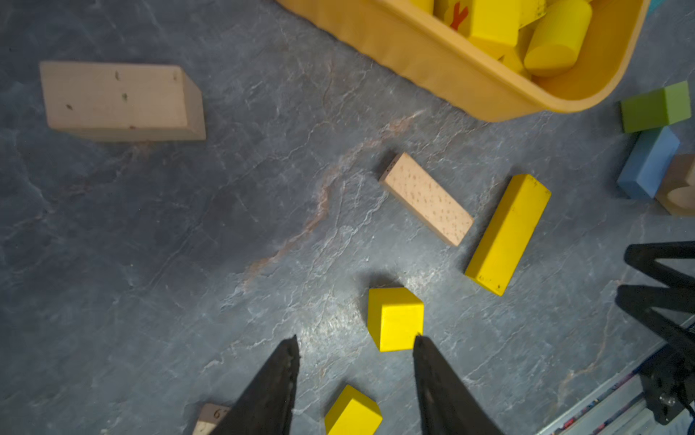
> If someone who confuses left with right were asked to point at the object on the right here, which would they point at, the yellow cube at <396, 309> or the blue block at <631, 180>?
the yellow cube
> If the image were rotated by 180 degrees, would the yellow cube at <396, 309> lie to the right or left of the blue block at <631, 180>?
right
